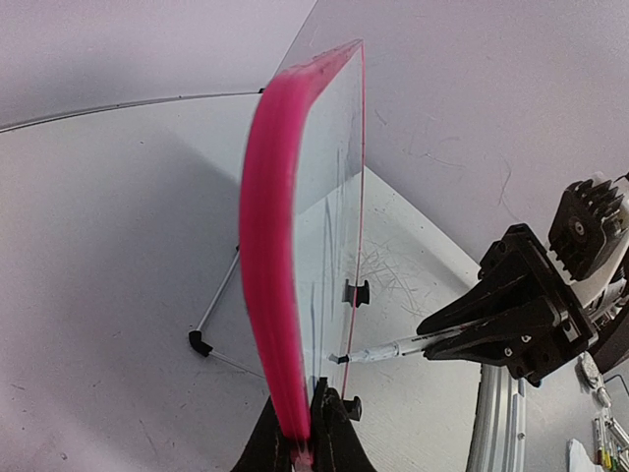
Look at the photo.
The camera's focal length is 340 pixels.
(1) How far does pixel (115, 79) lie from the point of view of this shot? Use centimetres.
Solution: It's roughly 45.1 centimetres from the lens.
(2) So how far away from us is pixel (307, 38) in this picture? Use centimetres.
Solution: Roughly 76.7 centimetres.
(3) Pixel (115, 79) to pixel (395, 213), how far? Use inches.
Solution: It comes to 23.1 inches.
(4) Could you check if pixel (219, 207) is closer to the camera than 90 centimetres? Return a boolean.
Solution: true
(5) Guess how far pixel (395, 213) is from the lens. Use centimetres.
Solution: It's roughly 67.6 centimetres from the lens.
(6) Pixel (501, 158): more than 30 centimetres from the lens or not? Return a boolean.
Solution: true
